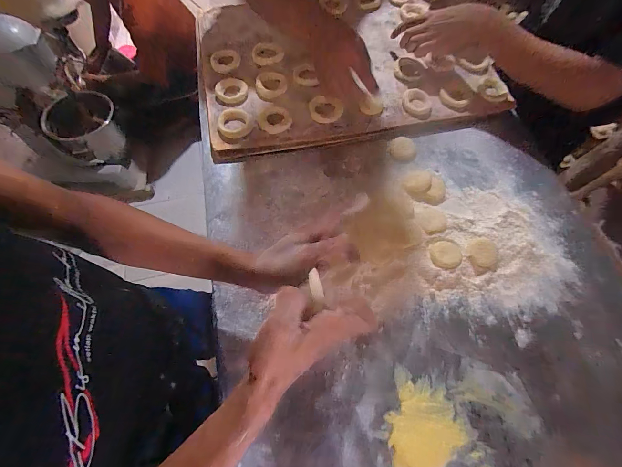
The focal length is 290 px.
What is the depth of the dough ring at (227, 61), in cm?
61.1
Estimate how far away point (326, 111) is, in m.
0.549
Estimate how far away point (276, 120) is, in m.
0.543
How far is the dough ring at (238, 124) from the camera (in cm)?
52.9
